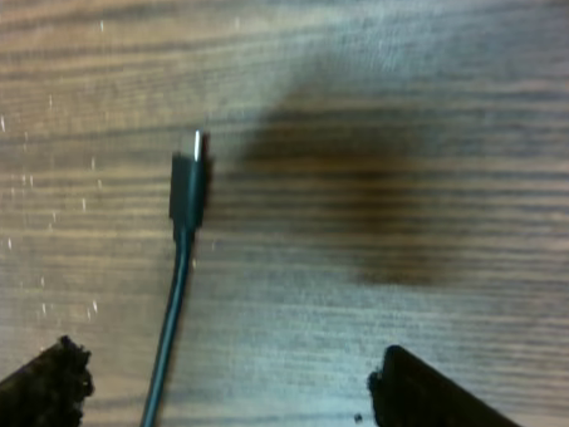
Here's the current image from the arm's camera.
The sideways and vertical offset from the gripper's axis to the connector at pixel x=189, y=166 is 1.5 cm left and 3.4 cm up.
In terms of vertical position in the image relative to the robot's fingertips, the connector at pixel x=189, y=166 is further up.
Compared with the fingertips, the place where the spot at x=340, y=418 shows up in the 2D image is lower.
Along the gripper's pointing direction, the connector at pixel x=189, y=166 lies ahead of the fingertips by 4.3 cm.
